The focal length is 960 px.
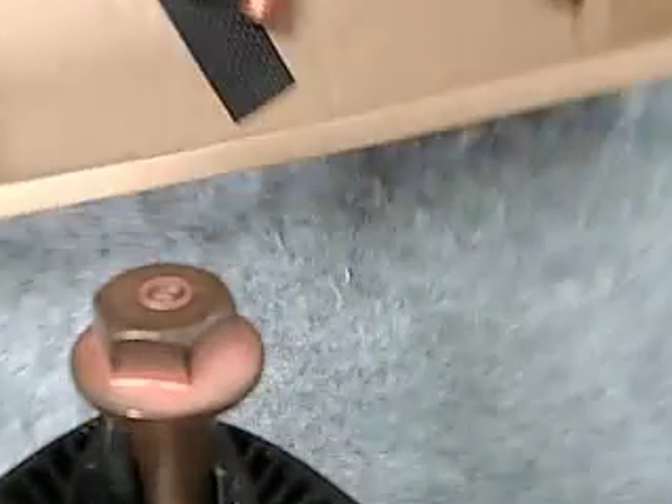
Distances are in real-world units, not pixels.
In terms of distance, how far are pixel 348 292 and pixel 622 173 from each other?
7.3 cm

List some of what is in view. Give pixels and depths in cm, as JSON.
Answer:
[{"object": "copper bolt", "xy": [163, 427], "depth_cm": 11.5}, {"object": "cardboard box", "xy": [249, 154], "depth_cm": 15.3}]

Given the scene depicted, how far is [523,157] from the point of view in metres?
0.24

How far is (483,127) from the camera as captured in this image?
0.24 meters

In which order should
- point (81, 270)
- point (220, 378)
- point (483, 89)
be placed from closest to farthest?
point (220, 378), point (483, 89), point (81, 270)

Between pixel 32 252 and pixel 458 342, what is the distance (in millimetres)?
109

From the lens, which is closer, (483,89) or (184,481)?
(184,481)

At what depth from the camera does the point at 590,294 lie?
0.25m

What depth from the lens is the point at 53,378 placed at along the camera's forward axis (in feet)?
0.75

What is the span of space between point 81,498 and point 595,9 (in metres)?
0.18

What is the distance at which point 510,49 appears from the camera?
0.772 ft

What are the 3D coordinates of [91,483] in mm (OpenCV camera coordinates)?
(-30, 28, 114)

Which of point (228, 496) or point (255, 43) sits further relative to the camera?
point (255, 43)

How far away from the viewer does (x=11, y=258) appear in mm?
223

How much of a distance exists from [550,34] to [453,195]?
43 millimetres

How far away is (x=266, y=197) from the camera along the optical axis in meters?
0.23

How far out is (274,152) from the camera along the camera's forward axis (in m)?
0.15

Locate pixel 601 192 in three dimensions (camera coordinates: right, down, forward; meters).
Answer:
(0.065, -0.014, 0.249)
